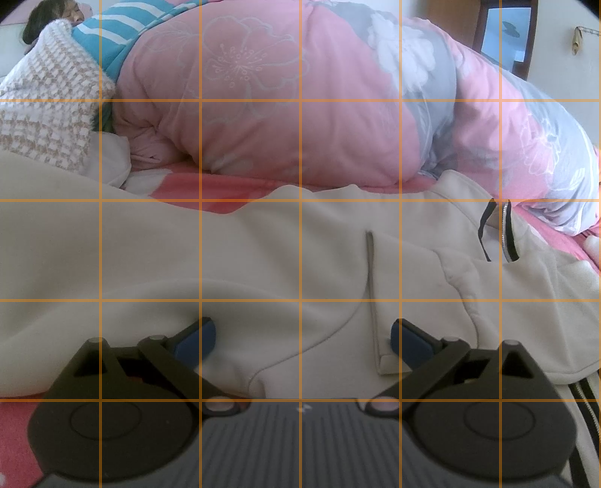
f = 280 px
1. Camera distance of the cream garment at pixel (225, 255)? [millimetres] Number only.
193
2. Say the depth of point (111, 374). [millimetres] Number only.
64
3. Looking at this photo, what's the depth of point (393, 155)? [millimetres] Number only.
323
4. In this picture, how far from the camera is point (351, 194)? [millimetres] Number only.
260
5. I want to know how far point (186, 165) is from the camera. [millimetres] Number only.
317
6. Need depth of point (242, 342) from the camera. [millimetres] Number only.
139
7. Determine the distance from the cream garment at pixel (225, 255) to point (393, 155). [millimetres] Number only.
246
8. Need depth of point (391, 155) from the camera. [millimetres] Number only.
320
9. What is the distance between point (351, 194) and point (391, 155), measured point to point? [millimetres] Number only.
109
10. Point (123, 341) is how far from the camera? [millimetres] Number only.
115
